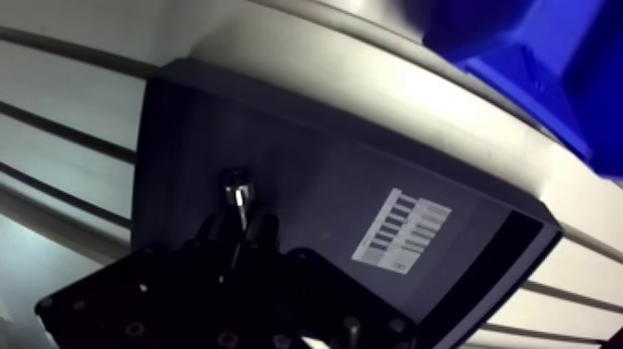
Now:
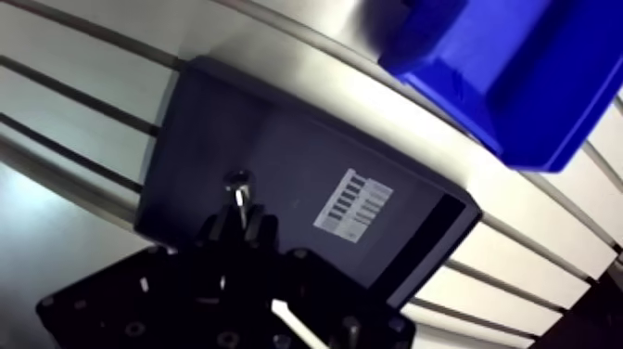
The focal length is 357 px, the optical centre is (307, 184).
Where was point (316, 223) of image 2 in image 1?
[355, 256]
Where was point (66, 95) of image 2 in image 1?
[38, 126]
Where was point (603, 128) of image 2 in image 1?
out of view
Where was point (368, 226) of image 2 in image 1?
[421, 255]
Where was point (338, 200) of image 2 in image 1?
[382, 228]
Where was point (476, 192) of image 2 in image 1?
[552, 202]
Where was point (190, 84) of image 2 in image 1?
[169, 98]
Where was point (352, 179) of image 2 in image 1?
[398, 201]
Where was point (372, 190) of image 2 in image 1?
[424, 212]
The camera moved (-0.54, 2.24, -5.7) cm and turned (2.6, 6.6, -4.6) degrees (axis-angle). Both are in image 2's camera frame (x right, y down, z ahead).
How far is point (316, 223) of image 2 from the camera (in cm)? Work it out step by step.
In image 1: (355, 256)
Lens distortion: small
Without the rotation = (355, 256) rotated by (-2.6, -6.6, 4.6) degrees = (307, 274)
Shift in y = 274 − 223 = 51 px
Pixels from centre = 274 − 184 = 90 px
Depth = (focal length × move down − pixels from centre × move ahead) / shift = (357 × 2.24 − 90 × (-5.7)) / 51 = (799.68 − (-513)) / 51 = 1312.68 / 51 = 25.7 cm
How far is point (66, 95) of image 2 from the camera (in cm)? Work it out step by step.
In image 1: (38, 126)
Lens distortion: too large to triangulate
Estimated depth ≈ 21.1 cm
